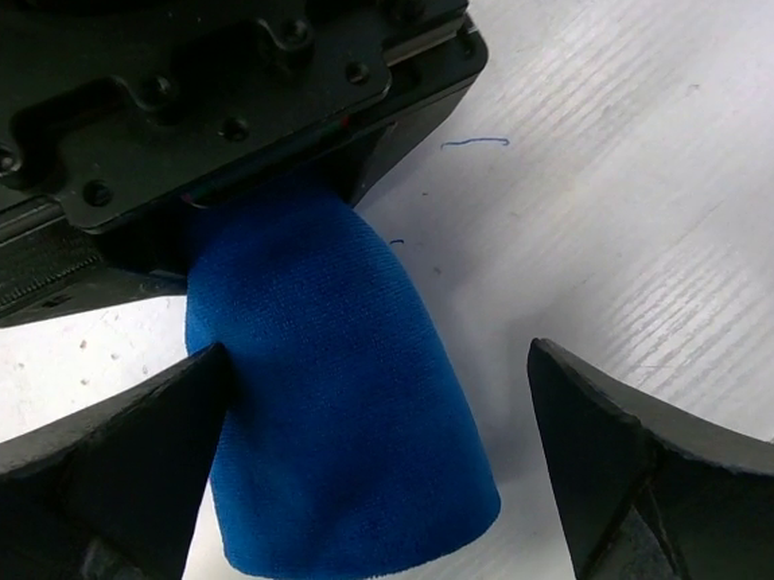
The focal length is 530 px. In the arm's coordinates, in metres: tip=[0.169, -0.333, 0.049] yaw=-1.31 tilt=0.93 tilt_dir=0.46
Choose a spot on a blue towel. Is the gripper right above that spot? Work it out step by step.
Blue towel: pixel (350, 473)
Spot straight below the gripper: (382, 347)
Error right in the picture ≈ -0.001 m
Error up in the picture ≈ -0.029 m
Picture right, in the arm's axes = (cos(yaw), sin(yaw)) = (cos(-1.31), sin(-1.31)) = (0.258, -0.966)
Picture up, in the arm's axes = (-sin(yaw), cos(yaw)) = (0.966, 0.258)
Move = error right × picture right + error up × picture up = -0.001 × (0.258, -0.966) + (-0.029) × (0.966, 0.258) = (-0.028, -0.007) m
New position = tip + move = (0.169, -0.333) + (-0.028, -0.007) = (0.141, -0.340) m
Length of the move = √((-0.028)² + (-0.007)²) = 0.029 m
Lined up (within 0.02 m)? 0.029 ≥ 0.02, so no
